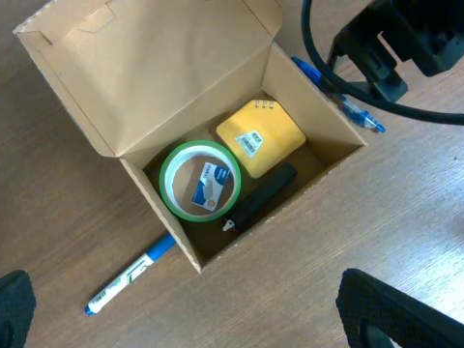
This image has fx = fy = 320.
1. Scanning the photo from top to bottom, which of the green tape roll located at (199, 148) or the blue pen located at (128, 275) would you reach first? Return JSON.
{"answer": "the green tape roll"}
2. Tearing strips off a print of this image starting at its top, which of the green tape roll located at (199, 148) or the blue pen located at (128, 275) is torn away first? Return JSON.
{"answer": "the green tape roll"}
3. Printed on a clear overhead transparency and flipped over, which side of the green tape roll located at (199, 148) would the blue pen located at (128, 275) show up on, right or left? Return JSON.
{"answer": "right"}
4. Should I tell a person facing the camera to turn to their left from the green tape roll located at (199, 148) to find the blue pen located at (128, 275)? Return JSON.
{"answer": "no"}
